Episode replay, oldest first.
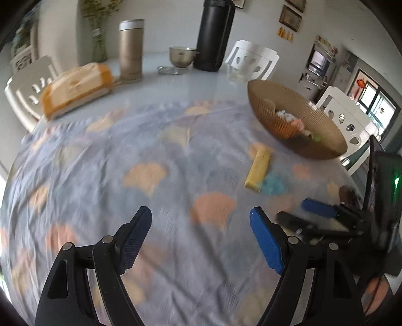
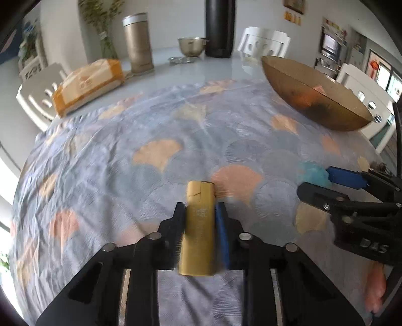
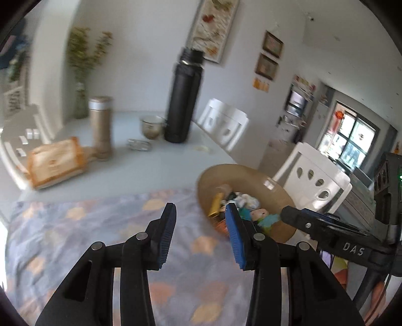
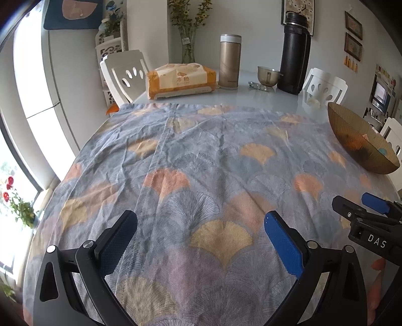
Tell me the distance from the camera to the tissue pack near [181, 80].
364 mm.
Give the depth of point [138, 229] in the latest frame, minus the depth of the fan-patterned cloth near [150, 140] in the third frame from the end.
-50 mm.
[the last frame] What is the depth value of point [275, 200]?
158 mm.
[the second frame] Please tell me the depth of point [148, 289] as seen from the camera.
43 mm.
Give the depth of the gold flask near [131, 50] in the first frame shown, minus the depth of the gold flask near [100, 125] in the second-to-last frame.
-76 mm.
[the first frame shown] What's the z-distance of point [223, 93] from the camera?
386 mm.
